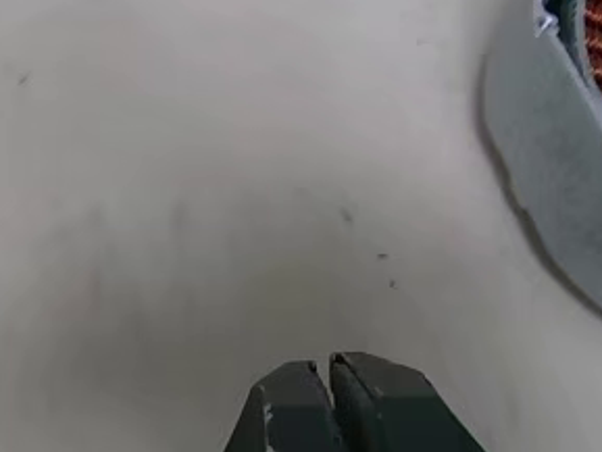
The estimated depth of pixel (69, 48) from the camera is 13.5 cm.
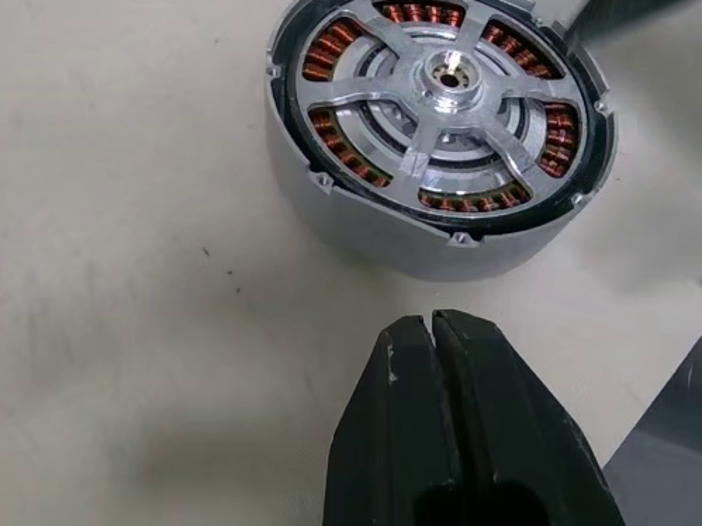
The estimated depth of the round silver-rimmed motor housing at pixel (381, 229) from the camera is 12.5 cm.
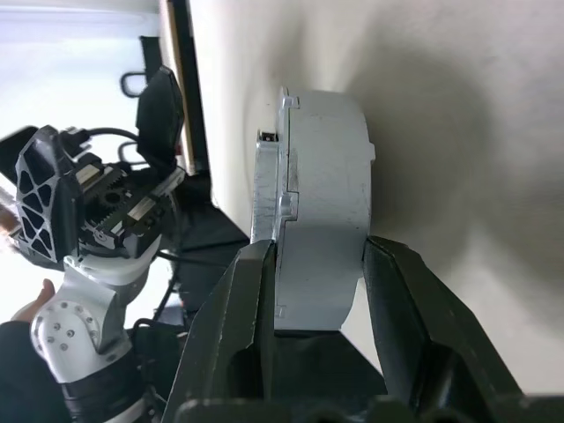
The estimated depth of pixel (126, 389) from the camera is 28.5 cm.
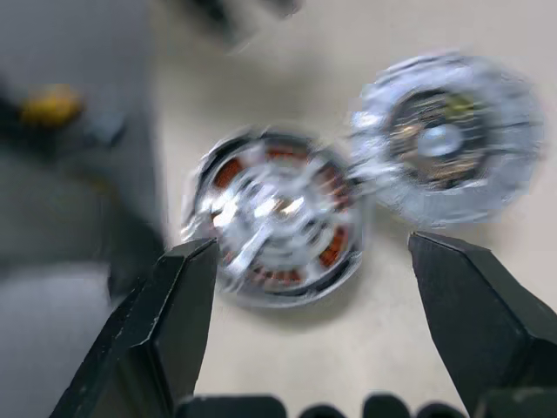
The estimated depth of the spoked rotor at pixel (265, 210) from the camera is 17.4 cm.
